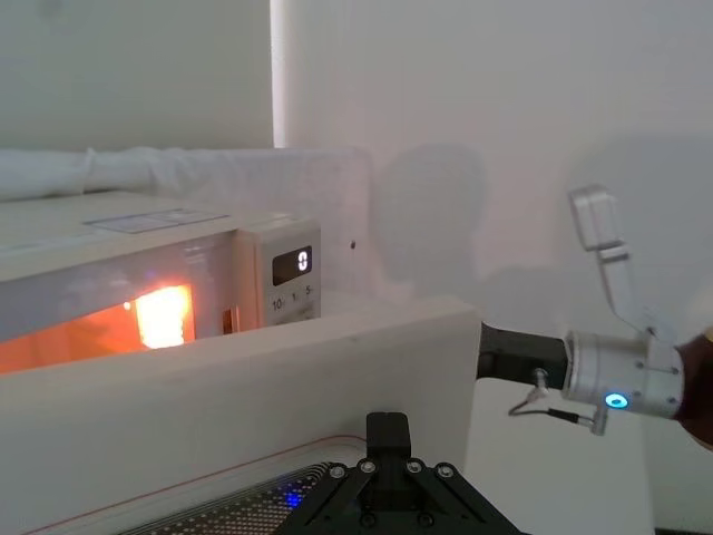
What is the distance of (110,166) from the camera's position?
0.509 metres

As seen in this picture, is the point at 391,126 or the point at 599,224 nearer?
the point at 599,224

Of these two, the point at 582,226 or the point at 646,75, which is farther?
the point at 646,75

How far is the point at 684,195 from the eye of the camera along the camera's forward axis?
2.941ft

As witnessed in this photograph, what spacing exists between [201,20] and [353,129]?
39.4 centimetres

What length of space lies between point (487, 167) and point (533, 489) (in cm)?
66.1

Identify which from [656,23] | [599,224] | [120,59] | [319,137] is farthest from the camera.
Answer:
[319,137]

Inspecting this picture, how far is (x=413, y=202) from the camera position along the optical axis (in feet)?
3.442

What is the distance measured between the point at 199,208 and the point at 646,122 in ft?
2.951

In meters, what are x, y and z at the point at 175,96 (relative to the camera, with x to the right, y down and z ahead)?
(-0.315, -0.292, 0.748)

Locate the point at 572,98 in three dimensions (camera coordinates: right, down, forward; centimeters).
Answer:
(43.6, -35.0, 90.5)

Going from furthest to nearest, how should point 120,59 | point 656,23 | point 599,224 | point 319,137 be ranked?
point 319,137 → point 656,23 → point 120,59 → point 599,224

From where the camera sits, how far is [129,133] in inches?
26.55

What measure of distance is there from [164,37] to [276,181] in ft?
0.946

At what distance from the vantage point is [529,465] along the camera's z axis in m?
0.617

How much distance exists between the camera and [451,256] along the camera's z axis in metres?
1.058

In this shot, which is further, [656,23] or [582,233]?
[656,23]

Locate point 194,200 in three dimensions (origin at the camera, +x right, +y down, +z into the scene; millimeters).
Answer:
(-232, -95, 616)

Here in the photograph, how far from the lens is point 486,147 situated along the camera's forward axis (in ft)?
3.196

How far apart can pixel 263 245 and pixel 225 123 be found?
2.088ft

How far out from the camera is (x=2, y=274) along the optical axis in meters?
0.206

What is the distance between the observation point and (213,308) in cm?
32.7

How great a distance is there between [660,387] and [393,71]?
85.8cm
